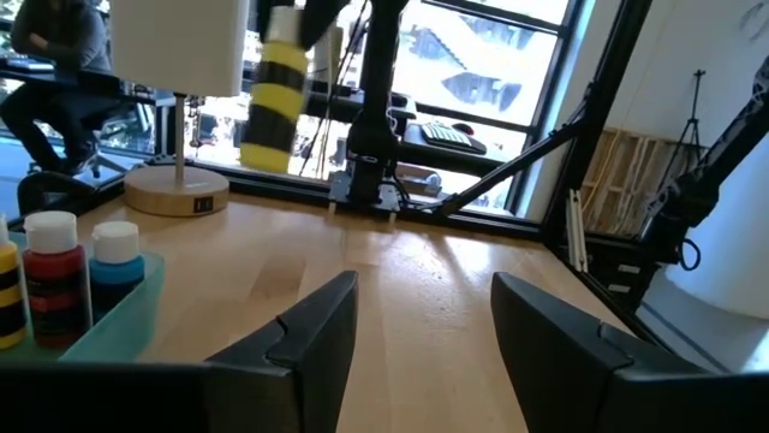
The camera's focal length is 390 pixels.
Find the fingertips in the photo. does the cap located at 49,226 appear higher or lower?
higher
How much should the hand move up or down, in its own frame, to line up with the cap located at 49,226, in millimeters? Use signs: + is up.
-38
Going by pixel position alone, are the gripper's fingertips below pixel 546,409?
nope
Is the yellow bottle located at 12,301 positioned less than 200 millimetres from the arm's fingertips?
nope
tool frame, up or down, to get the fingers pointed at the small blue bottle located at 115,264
down
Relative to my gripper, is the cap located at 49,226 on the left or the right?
left
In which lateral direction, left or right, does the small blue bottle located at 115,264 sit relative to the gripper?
left
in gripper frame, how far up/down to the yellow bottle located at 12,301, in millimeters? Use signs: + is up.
-90
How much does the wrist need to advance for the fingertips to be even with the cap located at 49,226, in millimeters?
147
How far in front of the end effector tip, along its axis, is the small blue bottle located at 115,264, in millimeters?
147
